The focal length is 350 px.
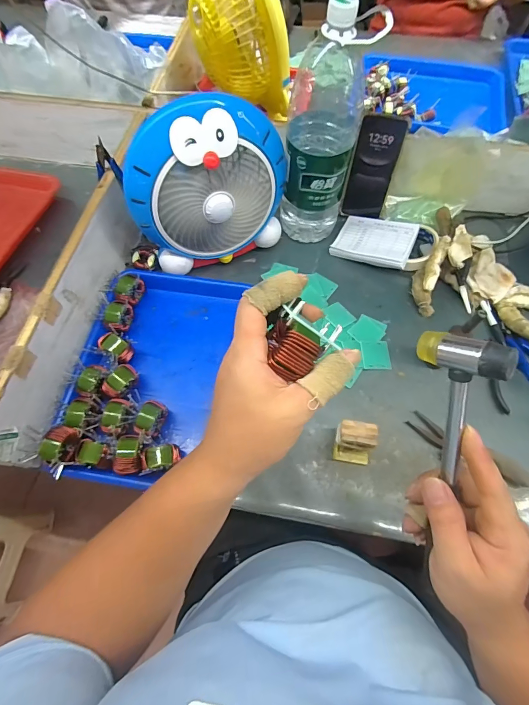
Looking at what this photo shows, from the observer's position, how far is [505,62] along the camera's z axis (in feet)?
2.807

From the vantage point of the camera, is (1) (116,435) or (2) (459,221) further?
(2) (459,221)

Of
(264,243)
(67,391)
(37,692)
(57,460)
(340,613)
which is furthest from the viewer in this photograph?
(264,243)

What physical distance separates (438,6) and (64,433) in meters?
1.464

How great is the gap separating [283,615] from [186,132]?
0.529 m

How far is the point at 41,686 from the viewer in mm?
211

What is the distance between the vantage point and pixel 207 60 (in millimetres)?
682

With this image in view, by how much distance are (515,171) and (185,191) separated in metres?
0.559

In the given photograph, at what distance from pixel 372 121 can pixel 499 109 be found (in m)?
0.437

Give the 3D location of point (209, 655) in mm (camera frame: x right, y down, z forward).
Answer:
(-36, 198, 231)

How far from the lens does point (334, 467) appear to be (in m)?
0.483

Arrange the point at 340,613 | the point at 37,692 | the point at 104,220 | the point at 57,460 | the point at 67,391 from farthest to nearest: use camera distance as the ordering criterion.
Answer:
the point at 104,220 > the point at 67,391 > the point at 57,460 > the point at 340,613 > the point at 37,692

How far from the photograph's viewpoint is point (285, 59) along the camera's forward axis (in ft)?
2.118

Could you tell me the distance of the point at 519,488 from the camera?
1.552ft

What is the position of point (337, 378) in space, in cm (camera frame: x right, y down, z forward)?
(5.3, 1.9, 25.7)

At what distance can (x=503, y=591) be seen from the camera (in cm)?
25.3

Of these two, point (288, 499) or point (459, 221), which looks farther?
point (459, 221)

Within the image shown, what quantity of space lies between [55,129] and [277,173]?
0.509 meters

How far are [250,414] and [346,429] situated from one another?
24.5cm

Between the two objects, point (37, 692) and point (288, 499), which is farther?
point (288, 499)

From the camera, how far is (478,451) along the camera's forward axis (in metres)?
0.260

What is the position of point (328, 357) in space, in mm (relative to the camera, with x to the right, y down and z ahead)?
(48, 4, 263)

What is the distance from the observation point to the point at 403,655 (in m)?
0.292
